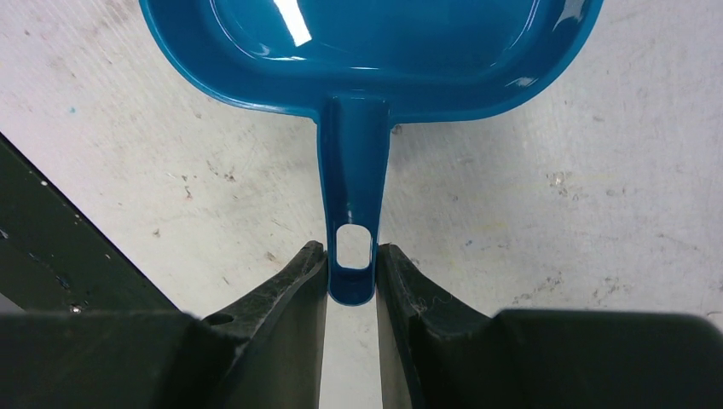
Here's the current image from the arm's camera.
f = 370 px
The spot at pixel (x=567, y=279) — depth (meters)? 0.192
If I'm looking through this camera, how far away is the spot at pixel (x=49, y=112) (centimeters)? 17.8
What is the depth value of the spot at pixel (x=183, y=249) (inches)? 8.8
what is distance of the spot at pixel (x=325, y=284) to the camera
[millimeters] 131
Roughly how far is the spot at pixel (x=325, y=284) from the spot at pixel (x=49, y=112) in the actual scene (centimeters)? 16.4
